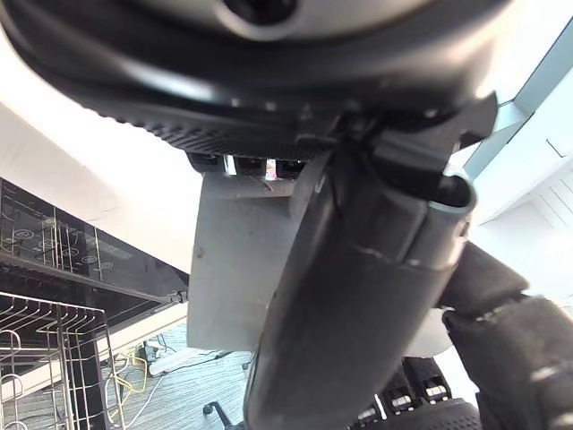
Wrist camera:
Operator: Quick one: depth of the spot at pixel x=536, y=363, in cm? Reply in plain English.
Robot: From the viewpoint of this photo, the spot at pixel x=536, y=363 is 7.4 centimeters away.
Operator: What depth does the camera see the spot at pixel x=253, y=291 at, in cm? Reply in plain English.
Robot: In this image, the depth of the spot at pixel x=253, y=291 is roughly 8.9 centimeters.
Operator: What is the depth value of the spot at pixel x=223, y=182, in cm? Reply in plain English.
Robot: Relative to the camera, the spot at pixel x=223, y=182 sits at a depth of 9.1 centimeters.
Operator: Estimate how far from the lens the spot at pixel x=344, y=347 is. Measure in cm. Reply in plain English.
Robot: In camera coordinates, the spot at pixel x=344, y=347 has a depth of 6.0 centimeters.
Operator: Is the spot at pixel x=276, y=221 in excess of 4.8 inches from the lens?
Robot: No
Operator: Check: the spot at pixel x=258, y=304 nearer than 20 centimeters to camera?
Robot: Yes
